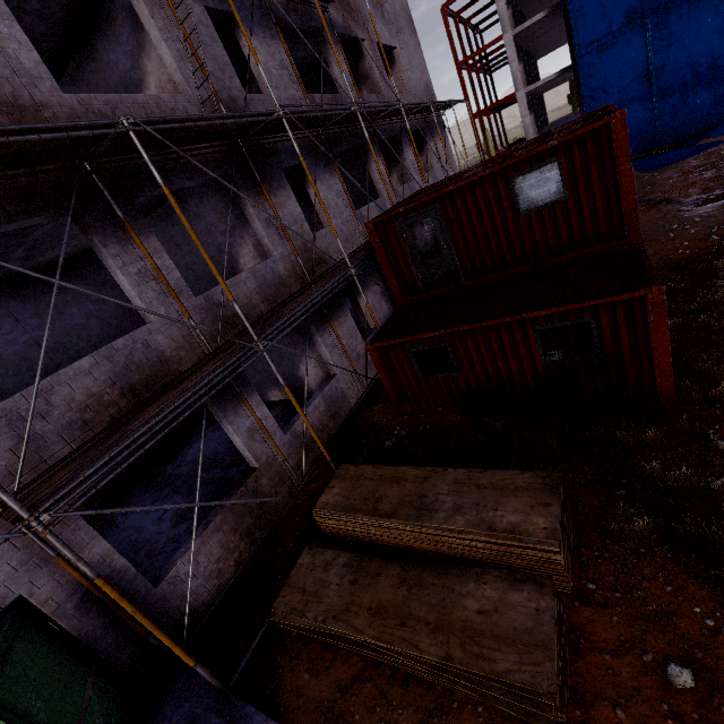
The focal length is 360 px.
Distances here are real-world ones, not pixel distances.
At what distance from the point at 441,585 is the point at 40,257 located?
43.3ft

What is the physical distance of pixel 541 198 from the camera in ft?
26.9

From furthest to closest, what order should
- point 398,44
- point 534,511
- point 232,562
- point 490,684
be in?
point 398,44 → point 232,562 → point 534,511 → point 490,684

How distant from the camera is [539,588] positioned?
15.4 feet

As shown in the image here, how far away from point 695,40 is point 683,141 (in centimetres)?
579

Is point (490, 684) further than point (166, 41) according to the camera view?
No

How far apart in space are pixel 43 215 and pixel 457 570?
8.61 metres

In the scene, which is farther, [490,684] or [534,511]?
[534,511]

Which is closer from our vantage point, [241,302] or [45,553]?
[45,553]

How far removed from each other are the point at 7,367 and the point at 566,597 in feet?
50.6

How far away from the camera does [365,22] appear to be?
1662 centimetres

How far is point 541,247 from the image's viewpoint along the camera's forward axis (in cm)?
873

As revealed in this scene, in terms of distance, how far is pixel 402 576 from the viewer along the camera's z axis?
221 inches

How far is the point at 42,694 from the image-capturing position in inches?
184

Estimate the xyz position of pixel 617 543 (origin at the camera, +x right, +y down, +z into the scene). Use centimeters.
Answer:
(380, 270, 539)

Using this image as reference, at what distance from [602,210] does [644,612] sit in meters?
7.41

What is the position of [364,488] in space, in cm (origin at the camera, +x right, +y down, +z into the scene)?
(5, 243, 697)

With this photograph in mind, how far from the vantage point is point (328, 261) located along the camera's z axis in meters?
11.9

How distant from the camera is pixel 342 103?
10.6 metres

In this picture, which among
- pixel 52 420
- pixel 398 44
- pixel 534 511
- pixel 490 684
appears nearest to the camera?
pixel 490 684

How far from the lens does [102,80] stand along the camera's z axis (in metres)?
9.85

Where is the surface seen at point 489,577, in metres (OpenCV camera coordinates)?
(1.78, 3.01, 5.06)

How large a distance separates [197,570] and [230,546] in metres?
0.77
